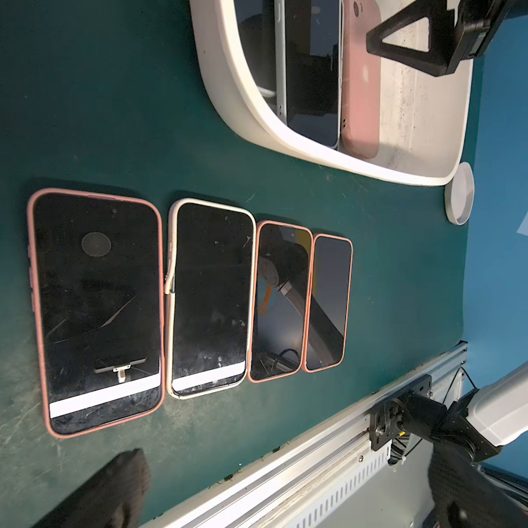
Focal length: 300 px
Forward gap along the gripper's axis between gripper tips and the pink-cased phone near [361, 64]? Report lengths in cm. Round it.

31

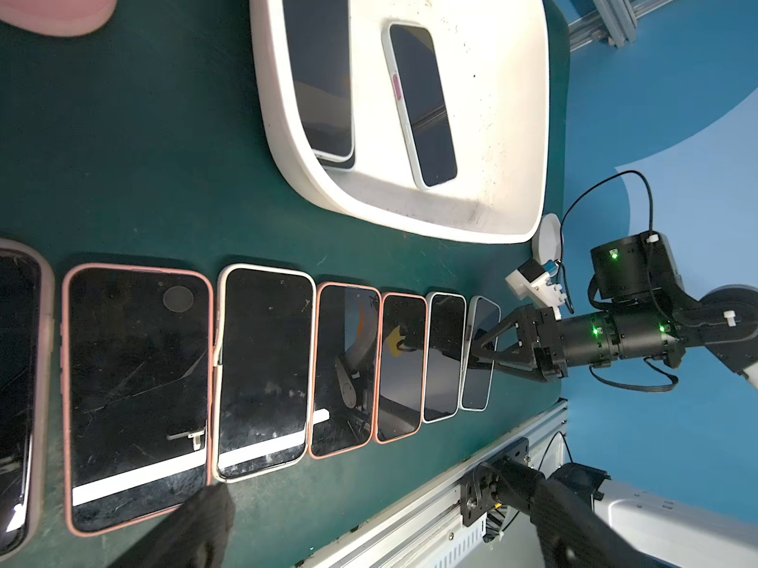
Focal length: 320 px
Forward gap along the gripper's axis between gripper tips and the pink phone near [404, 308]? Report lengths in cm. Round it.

25

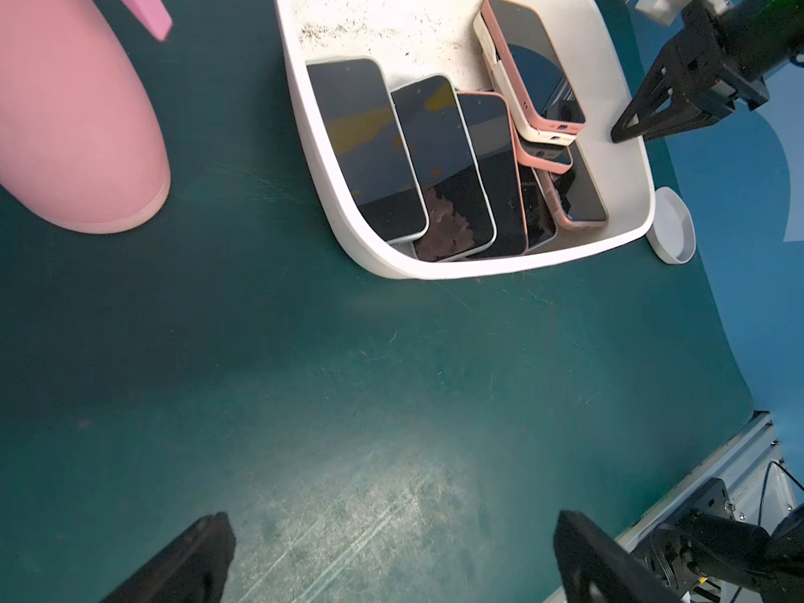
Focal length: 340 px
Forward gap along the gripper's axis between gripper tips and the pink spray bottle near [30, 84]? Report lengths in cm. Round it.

8

